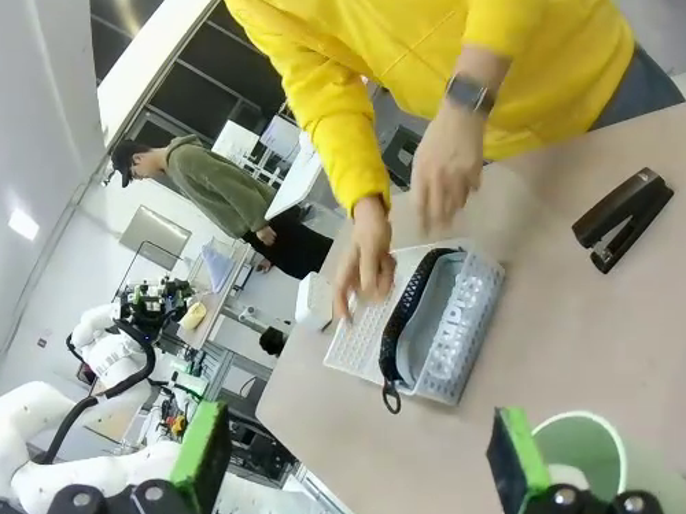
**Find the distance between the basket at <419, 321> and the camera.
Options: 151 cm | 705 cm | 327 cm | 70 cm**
70 cm

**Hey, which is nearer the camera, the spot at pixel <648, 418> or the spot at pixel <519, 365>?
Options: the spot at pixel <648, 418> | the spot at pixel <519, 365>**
the spot at pixel <648, 418>

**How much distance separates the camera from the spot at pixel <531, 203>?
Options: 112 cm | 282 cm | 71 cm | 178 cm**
71 cm

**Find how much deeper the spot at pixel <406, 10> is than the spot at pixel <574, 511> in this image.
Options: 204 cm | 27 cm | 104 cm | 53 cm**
53 cm

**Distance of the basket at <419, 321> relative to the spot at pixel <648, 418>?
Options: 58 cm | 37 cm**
37 cm

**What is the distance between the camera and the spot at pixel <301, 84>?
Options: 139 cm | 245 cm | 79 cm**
79 cm

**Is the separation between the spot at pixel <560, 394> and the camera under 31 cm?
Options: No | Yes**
No

